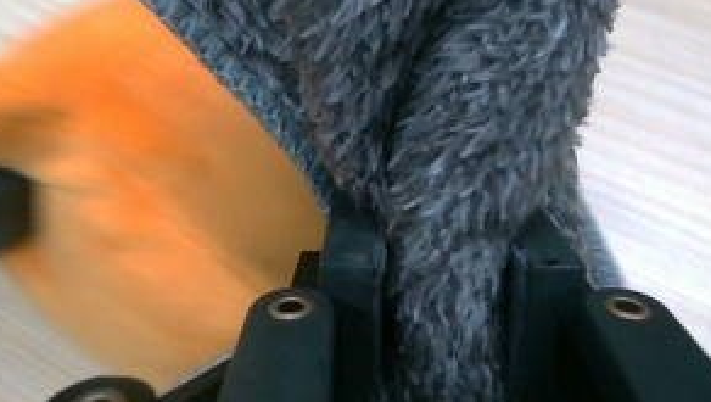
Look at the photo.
How far is the grey fuzzy cloth at (451, 81) from me, looking through this camera, in inches? Digits only.
Answer:
3.0
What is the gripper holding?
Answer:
It is holding a fuzzy dark grey cloth between its jaws.
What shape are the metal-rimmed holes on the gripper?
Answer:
Round
Between the spot at (288, 359) and the spot at (298, 347), how far is it, in inches? Digits only.
Answer:
0.1
Now find how far the grey fuzzy cloth at (451, 81) is from the spot at (286, 69). Measure in inches. Digits only.
Answer:
1.0
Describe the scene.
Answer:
A black gripper pinches a fuzzy dark grey cloth above a pale, wood-like surface. A blurry orange object lies to the left, with something dark at the left edge of the view.
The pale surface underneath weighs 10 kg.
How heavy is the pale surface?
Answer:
The pale surface weighs 10 kg.
The spot at (298, 347) is how far from the camera, in inches? Digits only.
Answer:
2.5
